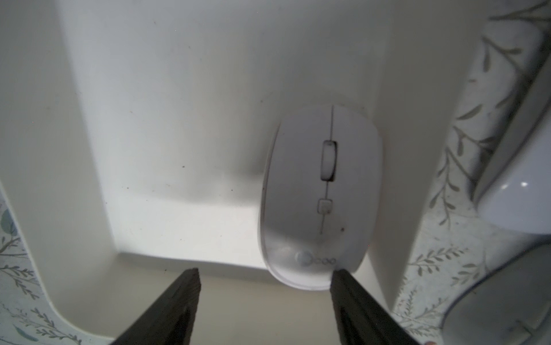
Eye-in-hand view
In the end effector frame, the vertical misalignment between the approach axis and the shallow white storage box at 179,119 is 2.5 inches up.
Seen from the wrist camera, the shallow white storage box at 179,119 is offset from the fingertips by 2.1 inches left.
